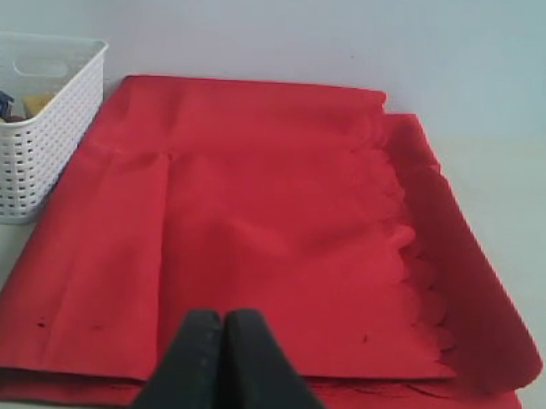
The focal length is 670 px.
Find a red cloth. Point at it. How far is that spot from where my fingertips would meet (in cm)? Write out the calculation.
Where the fingertips would meet: pixel (226, 360), depth ≈ 12.0 cm
Red cloth: pixel (248, 226), depth ≈ 49.5 cm
Forward = object depth - fingertip depth = 49.5 - 12.0 = 37.5 cm
Right of the fingertips ≈ 2.2 cm
Down from the fingertips ≈ 0.7 cm
Distance = √(forward² + right² + down²) = √(37.5² + 2.2² + 0.7²) = 37.6 cm
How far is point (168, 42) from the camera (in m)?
0.669
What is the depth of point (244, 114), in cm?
64.8
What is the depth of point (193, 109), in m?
0.650
